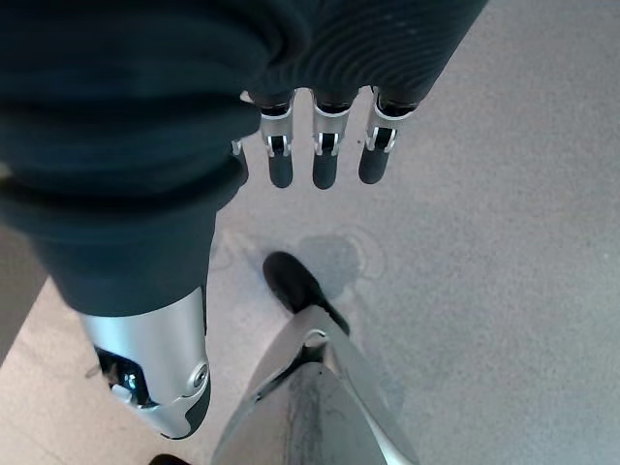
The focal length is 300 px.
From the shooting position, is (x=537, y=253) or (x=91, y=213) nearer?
(x=91, y=213)

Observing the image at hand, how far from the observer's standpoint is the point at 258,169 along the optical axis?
22.45 inches

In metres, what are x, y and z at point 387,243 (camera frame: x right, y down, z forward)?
(0.160, -0.005, 0.533)

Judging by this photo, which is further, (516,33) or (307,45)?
(516,33)

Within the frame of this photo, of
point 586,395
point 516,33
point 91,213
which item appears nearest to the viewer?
point 91,213

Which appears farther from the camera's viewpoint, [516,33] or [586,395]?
[516,33]

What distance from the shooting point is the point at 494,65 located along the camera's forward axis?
0.54 meters

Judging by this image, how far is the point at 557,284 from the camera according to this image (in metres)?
0.49

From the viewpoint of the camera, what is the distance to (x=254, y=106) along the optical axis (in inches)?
2.87

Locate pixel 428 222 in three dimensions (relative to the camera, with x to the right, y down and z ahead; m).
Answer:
(0.230, -0.042, 0.528)

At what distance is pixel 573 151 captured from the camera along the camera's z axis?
0.51 meters

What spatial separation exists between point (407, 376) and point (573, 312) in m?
0.28

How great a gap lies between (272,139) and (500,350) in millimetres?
523

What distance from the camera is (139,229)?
6.5cm

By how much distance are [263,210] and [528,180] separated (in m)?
0.46

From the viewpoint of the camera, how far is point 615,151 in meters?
0.50

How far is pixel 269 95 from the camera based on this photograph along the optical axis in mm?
130

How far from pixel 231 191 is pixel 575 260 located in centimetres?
62.8

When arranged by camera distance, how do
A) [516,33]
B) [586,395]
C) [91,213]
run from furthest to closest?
[516,33]
[586,395]
[91,213]

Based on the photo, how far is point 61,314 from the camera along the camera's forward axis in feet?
1.93

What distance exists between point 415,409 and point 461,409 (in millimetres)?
72

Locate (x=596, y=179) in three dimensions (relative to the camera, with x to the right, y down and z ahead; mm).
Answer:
(497, -110, 500)

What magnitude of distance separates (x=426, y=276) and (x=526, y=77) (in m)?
0.39
